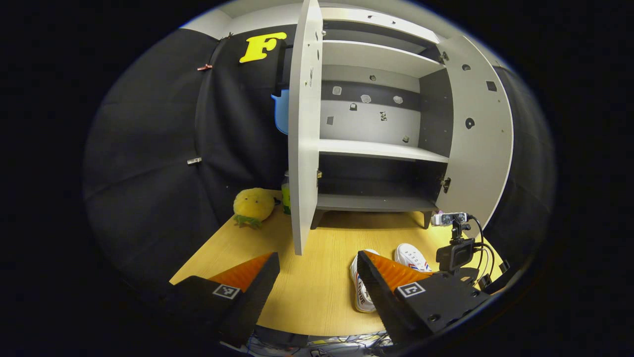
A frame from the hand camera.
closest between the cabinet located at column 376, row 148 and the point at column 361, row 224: the cabinet located at column 376, row 148
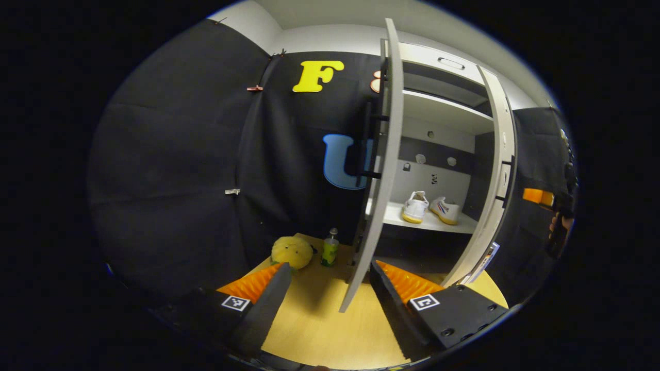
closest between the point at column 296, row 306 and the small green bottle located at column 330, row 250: the point at column 296, row 306
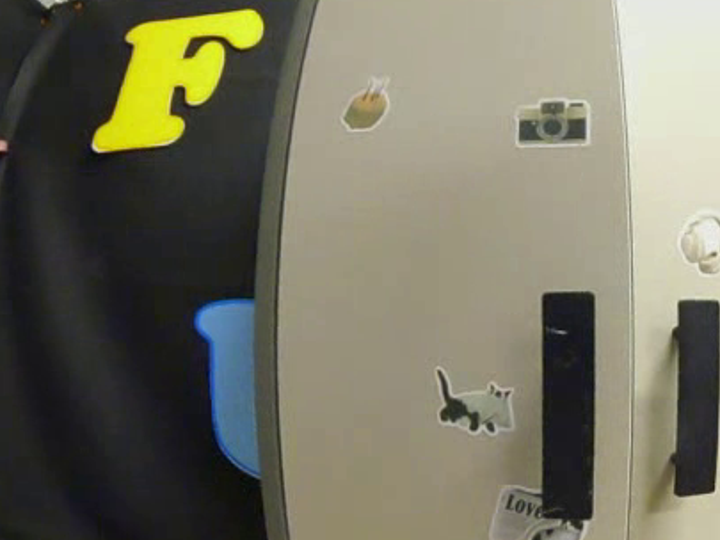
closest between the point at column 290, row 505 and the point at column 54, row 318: the point at column 290, row 505
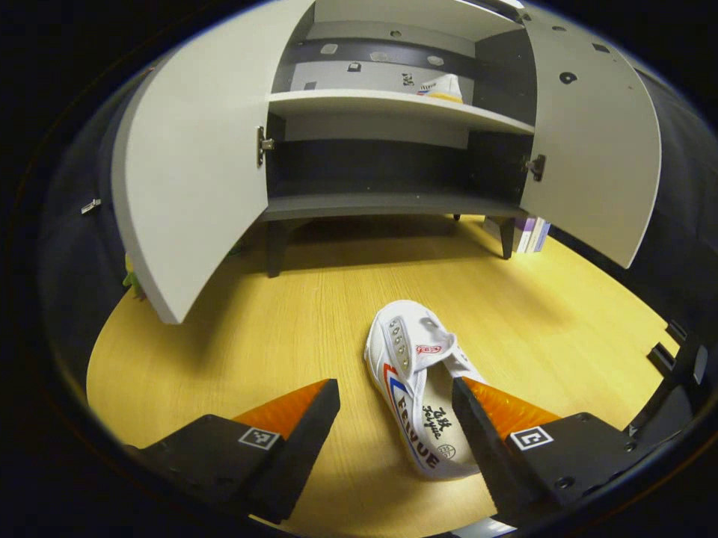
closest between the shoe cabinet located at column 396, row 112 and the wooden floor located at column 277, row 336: the wooden floor
